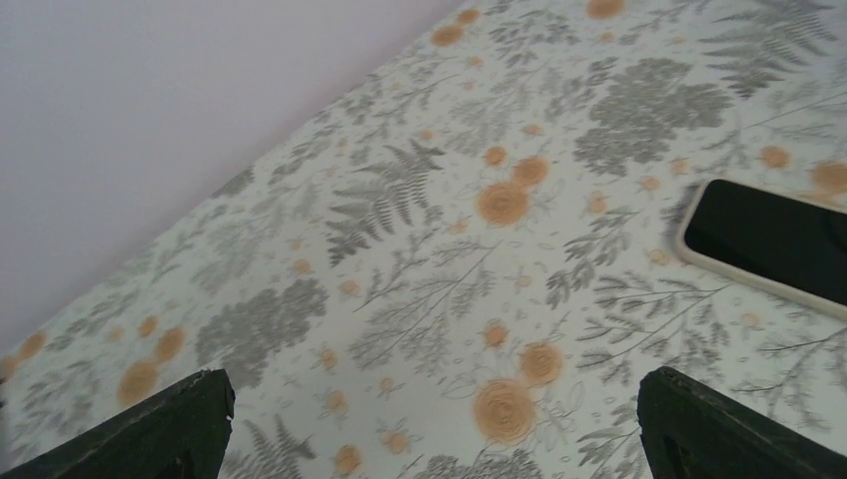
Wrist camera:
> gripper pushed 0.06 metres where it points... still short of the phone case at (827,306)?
yes
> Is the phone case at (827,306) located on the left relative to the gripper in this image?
no
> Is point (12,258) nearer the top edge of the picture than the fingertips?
yes
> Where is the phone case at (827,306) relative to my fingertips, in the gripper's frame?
right by 0.249 metres, down by 0.081 metres, forward by 0.158 metres
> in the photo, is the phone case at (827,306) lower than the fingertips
no
